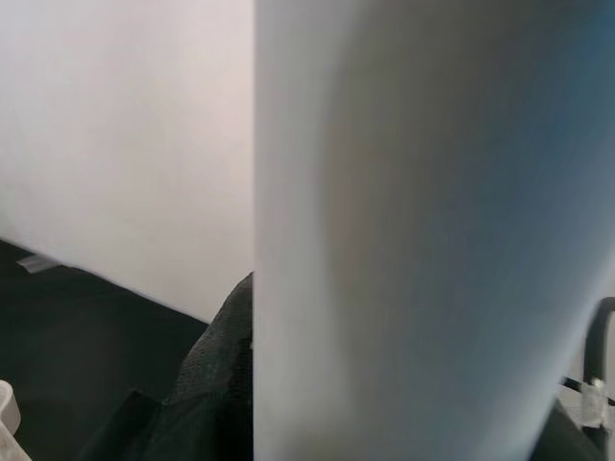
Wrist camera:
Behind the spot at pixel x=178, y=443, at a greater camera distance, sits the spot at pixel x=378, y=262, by 2.9 cm.
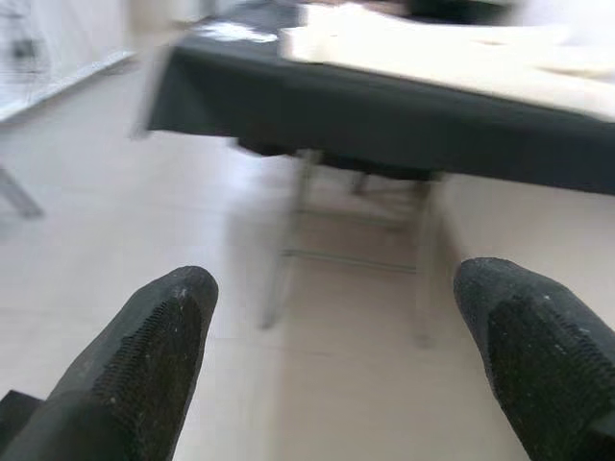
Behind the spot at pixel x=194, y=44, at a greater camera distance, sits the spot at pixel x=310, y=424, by 26.2 cm.
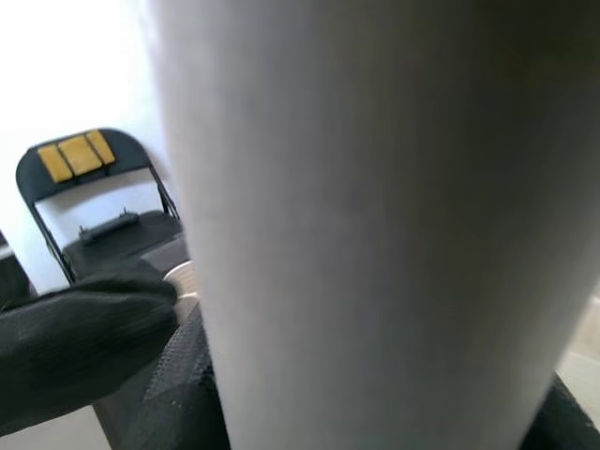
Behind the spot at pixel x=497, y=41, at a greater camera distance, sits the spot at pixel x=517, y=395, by 2.2 cm.
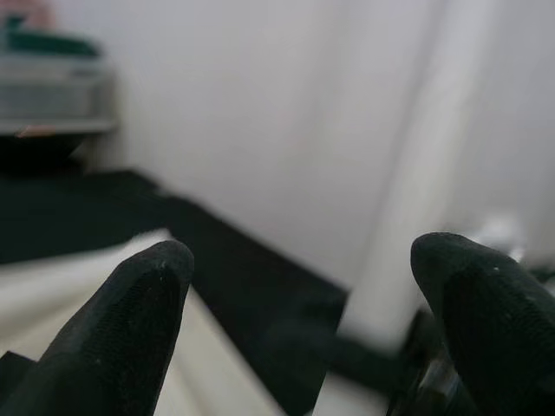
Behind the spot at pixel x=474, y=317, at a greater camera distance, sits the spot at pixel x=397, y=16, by 29.9 cm.
